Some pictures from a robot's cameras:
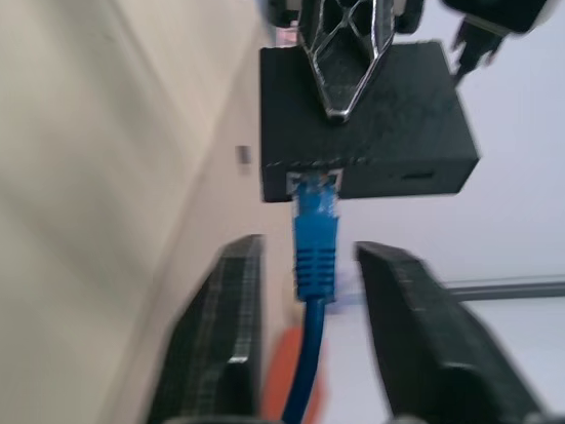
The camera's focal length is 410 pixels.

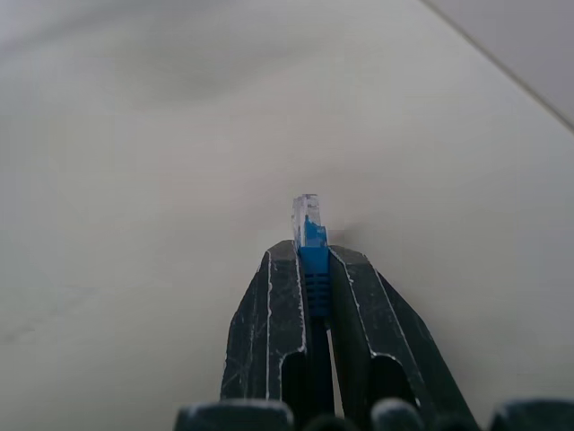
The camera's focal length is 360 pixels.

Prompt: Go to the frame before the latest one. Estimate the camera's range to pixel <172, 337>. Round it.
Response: ~0.07 m.

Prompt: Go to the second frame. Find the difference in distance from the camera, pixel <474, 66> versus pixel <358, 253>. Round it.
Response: ~0.07 m.

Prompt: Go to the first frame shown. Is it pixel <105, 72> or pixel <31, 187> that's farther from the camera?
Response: Pixel <105, 72>.

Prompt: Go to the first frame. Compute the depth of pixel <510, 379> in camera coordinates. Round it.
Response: ~0.06 m.

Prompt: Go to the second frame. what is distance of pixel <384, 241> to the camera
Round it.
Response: ~0.11 m.

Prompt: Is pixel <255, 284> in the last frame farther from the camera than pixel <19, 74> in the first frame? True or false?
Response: False.

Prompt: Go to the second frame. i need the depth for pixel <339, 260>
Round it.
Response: ~0.08 m.

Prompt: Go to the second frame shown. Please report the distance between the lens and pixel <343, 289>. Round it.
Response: ~0.07 m.

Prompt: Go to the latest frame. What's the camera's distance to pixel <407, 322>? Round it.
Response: ~0.06 m.

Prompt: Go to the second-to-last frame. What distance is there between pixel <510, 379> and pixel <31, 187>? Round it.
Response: ~0.22 m.

